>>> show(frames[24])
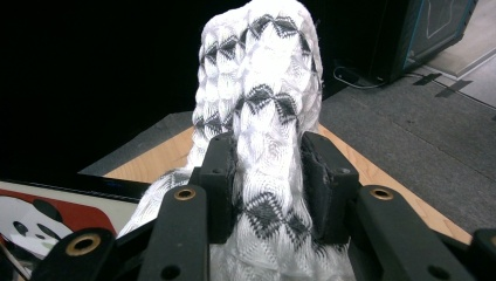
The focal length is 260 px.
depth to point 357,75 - 1.55 meters
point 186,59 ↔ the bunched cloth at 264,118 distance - 1.26 meters
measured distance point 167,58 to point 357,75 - 1.11 meters
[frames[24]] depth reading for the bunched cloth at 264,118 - 0.08 meters
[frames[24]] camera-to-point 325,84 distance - 1.57 meters
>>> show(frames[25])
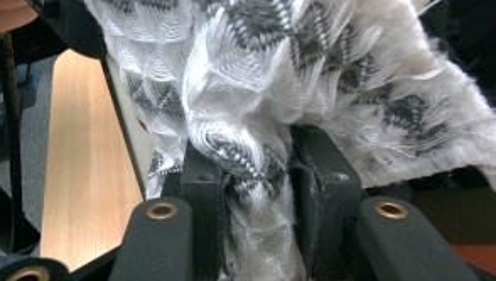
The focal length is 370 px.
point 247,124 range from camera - 0.08 meters
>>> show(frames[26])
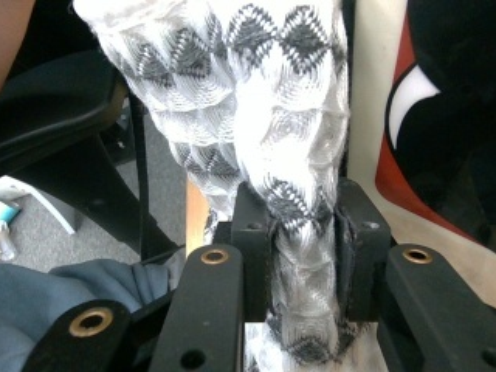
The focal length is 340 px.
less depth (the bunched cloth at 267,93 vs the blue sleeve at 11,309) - The bunched cloth
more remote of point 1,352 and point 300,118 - Point 1,352
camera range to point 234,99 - 0.09 meters
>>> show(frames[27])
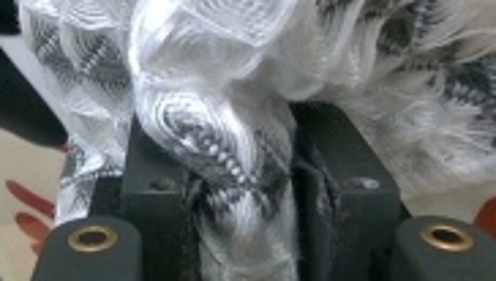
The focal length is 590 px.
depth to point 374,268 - 0.08 meters
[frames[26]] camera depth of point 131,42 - 0.08 meters
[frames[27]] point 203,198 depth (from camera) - 0.08 meters
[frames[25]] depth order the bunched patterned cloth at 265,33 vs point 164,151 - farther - Point 164,151
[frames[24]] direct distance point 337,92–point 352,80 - 0.13 meters
